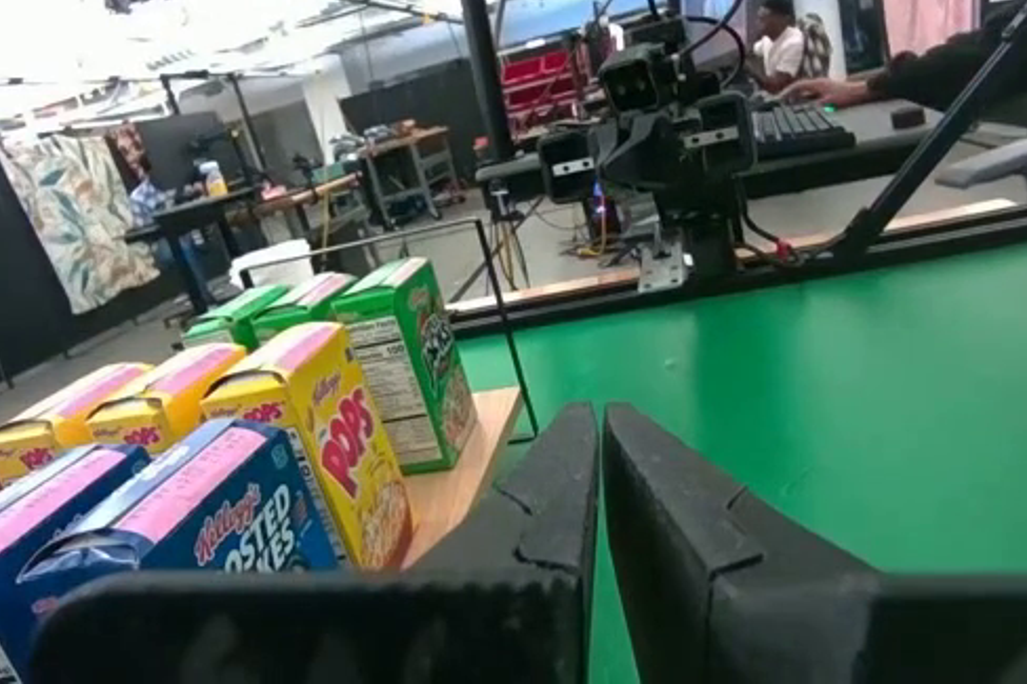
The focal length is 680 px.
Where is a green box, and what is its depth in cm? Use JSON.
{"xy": [392, 312], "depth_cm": 39.8}
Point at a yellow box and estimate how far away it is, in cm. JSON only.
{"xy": [293, 388], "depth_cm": 28.6}
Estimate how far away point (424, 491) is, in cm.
41.0
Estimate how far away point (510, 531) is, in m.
0.065
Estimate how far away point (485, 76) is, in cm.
124.3
